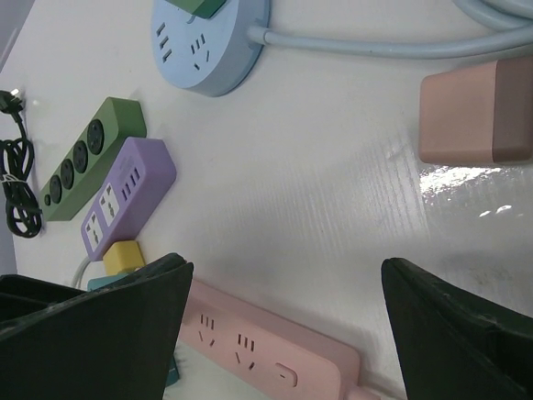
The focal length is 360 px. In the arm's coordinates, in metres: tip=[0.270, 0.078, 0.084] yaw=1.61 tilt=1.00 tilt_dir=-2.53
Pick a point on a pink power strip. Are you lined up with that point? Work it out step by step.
Pink power strip: at (306, 371)
Where the gripper would land if lowered vertically: (373, 242)
Error right in the picture: about -0.026 m
Error up in the picture: about -0.075 m
Picture right, in the arm's axes = (cos(yaw), sin(yaw)) = (cos(1.61), sin(1.61)) = (-0.039, 0.999)
Picture up, in the arm's axes = (-sin(yaw), cos(yaw)) = (-0.999, -0.039)
Move = error right * picture right + error up * picture up = -0.026 * (-0.039, 0.999) + (-0.075) * (-0.999, -0.039) = (0.076, -0.023) m
Target = tip + move = (0.270, 0.078) + (0.076, -0.023) = (0.346, 0.055) m
Distance to move = sqrt(0.076^2 + (-0.023)^2) = 0.079 m
Lined up (within 0.02 m)? 0.079 >= 0.02, so no
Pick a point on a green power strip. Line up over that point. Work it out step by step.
Green power strip: at (80, 174)
Where the gripper would land if lowered vertically: (373, 242)
Error right in the picture: about -0.349 m
Error up in the picture: about 0.045 m
Picture right, in the arm's axes = (cos(yaw), sin(yaw)) = (cos(1.61), sin(1.61)) = (-0.039, 0.999)
Picture up, in the arm's axes = (-sin(yaw), cos(yaw)) = (-0.999, -0.039)
Move = error right * picture right + error up * picture up = -0.349 * (-0.039, 0.999) + 0.045 * (-0.999, -0.039) = (-0.031, -0.350) m
Target = tip + move = (0.270, 0.078) + (-0.031, -0.350) = (0.239, -0.272) m
Distance to move = sqrt((-0.031)^2 + (-0.350)^2) = 0.351 m
Lined up before moving (within 0.02 m)? 0.351 >= 0.02, so no
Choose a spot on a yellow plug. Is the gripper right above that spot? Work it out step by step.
Yellow plug: at (123, 257)
Where the gripper would land if lowered vertically: (373, 242)
Error right in the picture: about -0.263 m
Error up in the picture: about -0.040 m
Picture right, in the arm's axes = (cos(yaw), sin(yaw)) = (cos(1.61), sin(1.61)) = (-0.039, 0.999)
Picture up, in the arm's axes = (-sin(yaw), cos(yaw)) = (-0.999, -0.039)
Move = error right * picture right + error up * picture up = -0.263 * (-0.039, 0.999) + (-0.040) * (-0.999, -0.039) = (0.050, -0.261) m
Target = tip + move = (0.270, 0.078) + (0.050, -0.261) = (0.320, -0.183) m
Distance to move = sqrt(0.050^2 + (-0.261)^2) = 0.266 m
Lined up (within 0.02 m)? 0.266 >= 0.02, so no
